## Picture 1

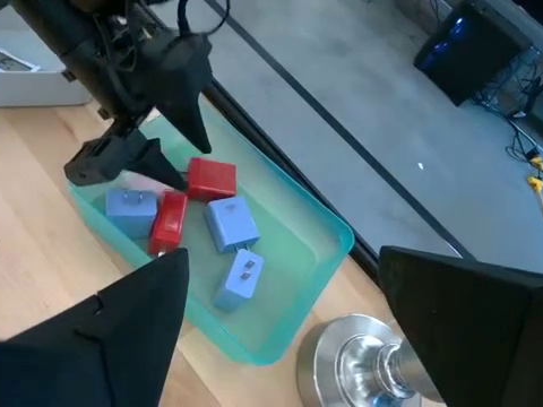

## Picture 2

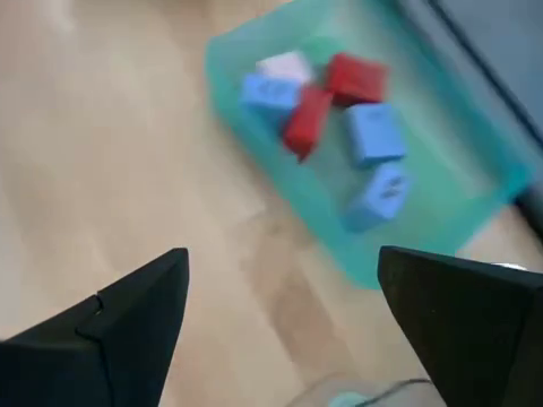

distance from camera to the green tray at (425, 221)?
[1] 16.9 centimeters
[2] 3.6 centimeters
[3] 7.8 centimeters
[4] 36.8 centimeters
[4] 36.8 centimeters
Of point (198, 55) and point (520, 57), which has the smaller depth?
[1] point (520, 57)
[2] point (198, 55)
[2] point (198, 55)
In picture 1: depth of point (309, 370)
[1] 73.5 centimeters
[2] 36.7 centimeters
[2] 36.7 centimeters
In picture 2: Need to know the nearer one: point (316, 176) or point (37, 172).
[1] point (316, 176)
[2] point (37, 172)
[2] point (37, 172)
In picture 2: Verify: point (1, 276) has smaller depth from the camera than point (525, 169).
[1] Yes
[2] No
[1] Yes
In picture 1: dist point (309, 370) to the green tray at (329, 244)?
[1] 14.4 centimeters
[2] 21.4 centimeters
[1] 14.4 centimeters
